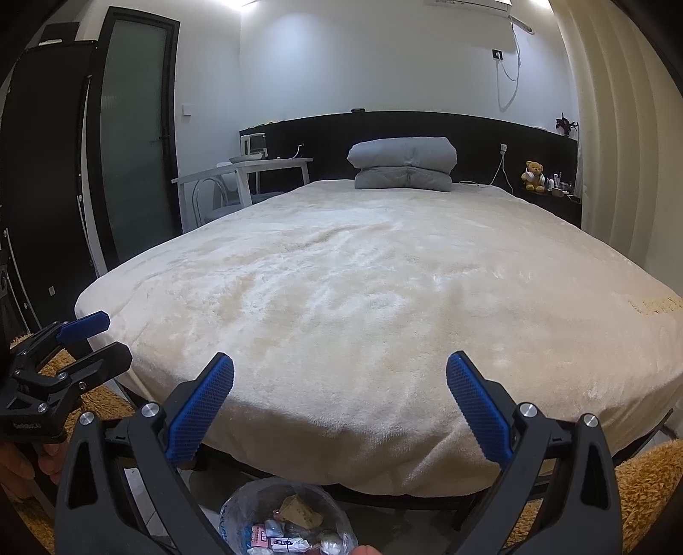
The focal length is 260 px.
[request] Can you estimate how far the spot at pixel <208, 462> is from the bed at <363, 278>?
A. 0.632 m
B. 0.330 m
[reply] A
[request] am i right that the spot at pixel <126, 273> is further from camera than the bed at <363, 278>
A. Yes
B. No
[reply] A
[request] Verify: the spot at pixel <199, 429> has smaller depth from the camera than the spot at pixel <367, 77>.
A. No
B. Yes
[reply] B
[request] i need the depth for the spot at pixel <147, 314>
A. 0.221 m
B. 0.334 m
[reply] B
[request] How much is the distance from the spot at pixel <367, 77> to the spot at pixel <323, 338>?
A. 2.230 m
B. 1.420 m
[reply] A
